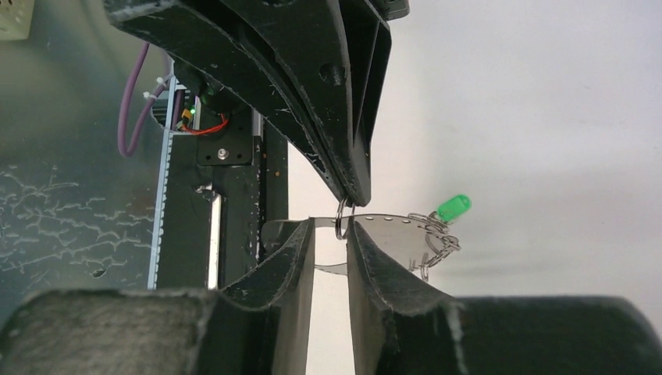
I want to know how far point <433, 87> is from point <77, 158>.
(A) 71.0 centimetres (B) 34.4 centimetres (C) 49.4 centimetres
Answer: (C) 49.4 centimetres
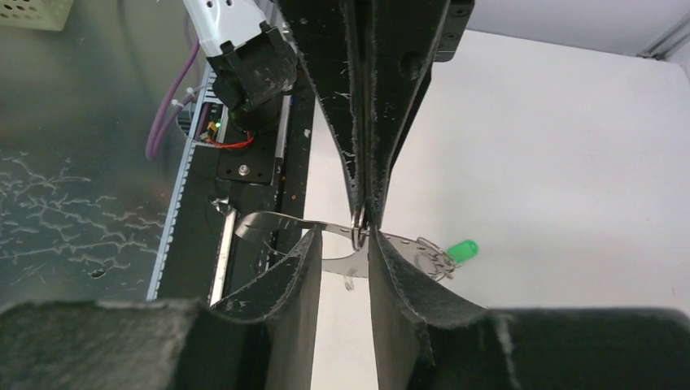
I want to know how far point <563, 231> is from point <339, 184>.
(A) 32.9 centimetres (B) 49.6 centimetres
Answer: (A) 32.9 centimetres
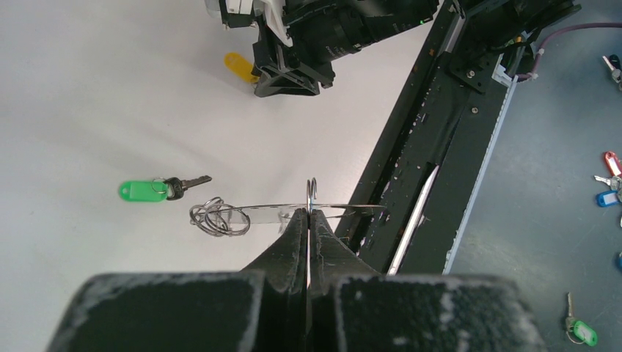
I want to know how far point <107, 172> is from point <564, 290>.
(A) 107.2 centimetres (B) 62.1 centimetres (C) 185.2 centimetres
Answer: (B) 62.1 centimetres
